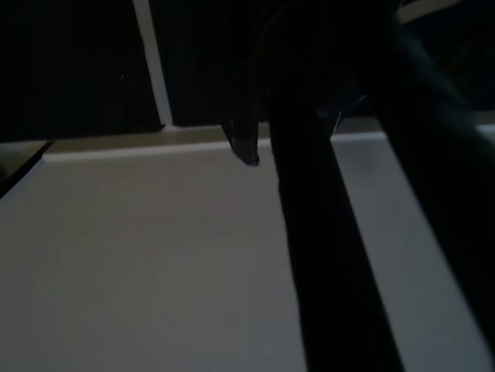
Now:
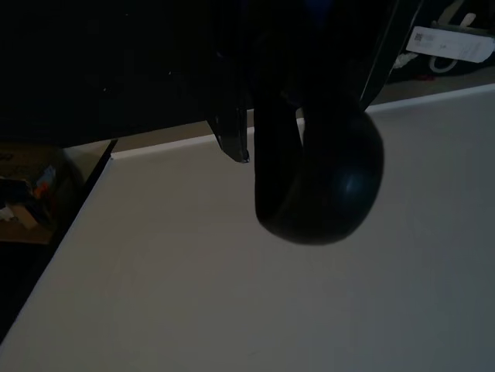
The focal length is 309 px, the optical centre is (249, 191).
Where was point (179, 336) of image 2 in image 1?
out of view
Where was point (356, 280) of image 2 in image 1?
[293, 311]
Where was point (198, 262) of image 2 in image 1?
[110, 279]
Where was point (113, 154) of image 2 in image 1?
[46, 156]
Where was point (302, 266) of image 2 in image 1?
[232, 291]
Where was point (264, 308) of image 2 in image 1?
[178, 338]
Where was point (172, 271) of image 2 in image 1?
[75, 288]
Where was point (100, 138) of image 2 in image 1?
[33, 137]
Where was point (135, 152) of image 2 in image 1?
[71, 156]
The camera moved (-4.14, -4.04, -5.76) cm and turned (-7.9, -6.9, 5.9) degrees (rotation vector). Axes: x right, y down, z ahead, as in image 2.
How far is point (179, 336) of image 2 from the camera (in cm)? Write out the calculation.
In image 1: out of view, so can't triangulate
Depth by eye ≈ 41.2 cm
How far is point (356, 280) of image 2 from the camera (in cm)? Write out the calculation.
In image 1: (293, 311)
Lens distortion: small
Corrected for the turn = (293, 311) rotated by (7.9, 6.9, -5.9) degrees = (339, 260)
Disparity in y = 260 − 280 = -20 px
Pixels from centre = 260 − 191 = 69 px
Depth = (focal length × move down − pixels from centre × move ahead) ÷ disparity = (309 × (-4.04) − 69 × (-5.76)) ÷ (-20) = (-1248.36 − (-397.44)) ÷ (-20) = -850.92 ÷ (-20) = 42.5 cm
